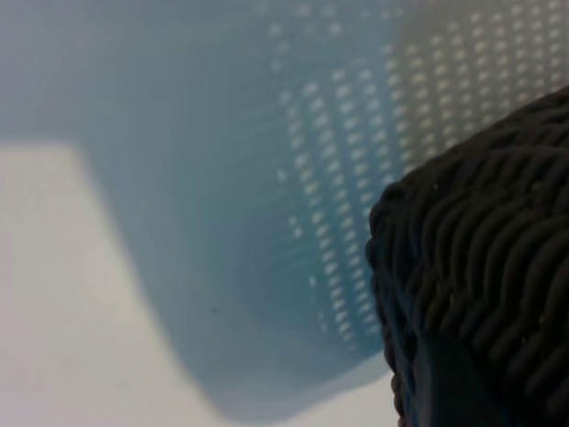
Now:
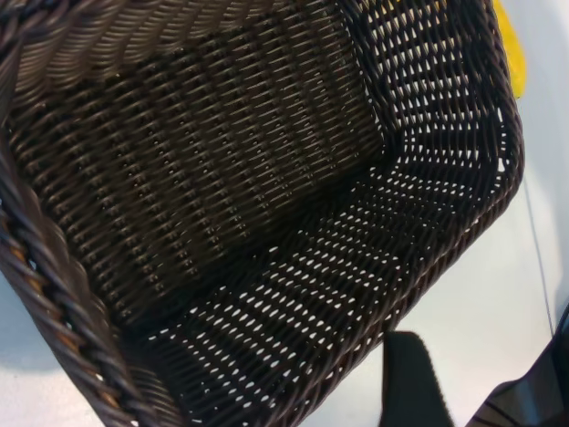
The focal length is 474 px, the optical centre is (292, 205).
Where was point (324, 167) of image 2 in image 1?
out of view
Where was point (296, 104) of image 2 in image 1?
out of view
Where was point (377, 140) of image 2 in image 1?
out of view
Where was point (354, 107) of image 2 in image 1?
out of view
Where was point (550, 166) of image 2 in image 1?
out of view
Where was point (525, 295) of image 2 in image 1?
out of view
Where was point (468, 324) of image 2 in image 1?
out of view
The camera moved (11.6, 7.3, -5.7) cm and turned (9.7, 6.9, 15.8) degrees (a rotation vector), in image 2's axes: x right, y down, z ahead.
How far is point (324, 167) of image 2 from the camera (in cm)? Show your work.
Match in image 1: out of view, so can't triangulate
Depth ≈ 28.0 cm
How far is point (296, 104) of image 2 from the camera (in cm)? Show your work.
Match in image 1: out of view, so can't triangulate
Depth ≈ 26.6 cm
